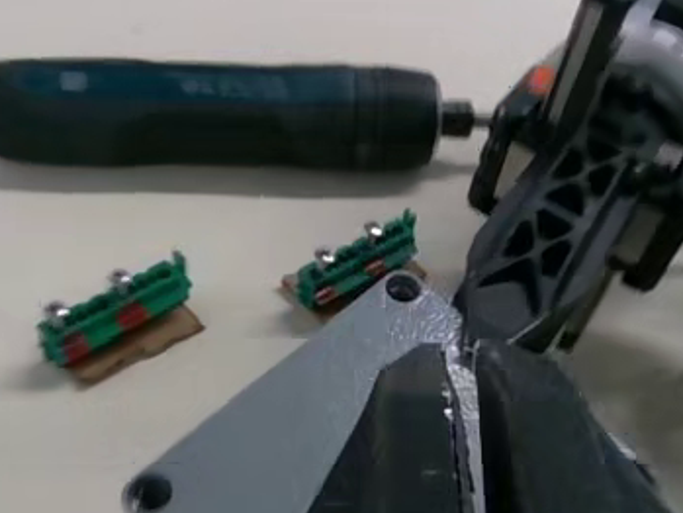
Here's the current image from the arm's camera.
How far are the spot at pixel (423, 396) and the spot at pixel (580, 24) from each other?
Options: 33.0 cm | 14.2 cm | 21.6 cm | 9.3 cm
14.2 cm
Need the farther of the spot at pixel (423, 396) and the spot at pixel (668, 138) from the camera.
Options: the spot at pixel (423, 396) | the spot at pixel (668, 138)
the spot at pixel (668, 138)
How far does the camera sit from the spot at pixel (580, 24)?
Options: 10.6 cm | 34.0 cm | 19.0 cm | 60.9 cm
19.0 cm
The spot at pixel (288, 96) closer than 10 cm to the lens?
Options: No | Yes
No
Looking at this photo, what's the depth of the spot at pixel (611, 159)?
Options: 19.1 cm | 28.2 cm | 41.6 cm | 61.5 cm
19.1 cm
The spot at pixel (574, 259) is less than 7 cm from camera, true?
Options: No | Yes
No
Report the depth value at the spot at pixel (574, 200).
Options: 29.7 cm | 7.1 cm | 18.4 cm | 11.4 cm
18.4 cm
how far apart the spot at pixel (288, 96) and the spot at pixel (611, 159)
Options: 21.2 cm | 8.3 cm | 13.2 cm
13.2 cm
